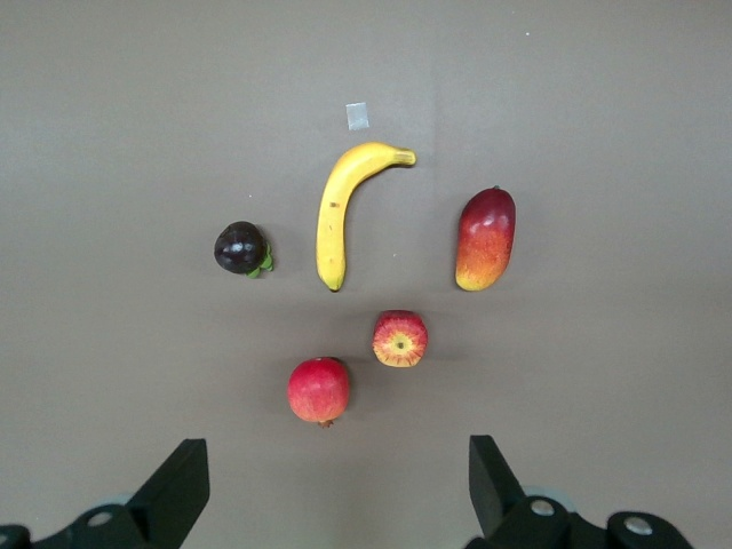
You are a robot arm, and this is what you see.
Tell me the distance between the surface at (152,396) and the surface at (509,361).
Answer: Approx. 19.1 inches.
I need to know: is the surface at (164,285) over 10 inches from the camera?
Answer: Yes.
depth from camera for the surface at (79,487)
Answer: Approx. 25.1 inches.
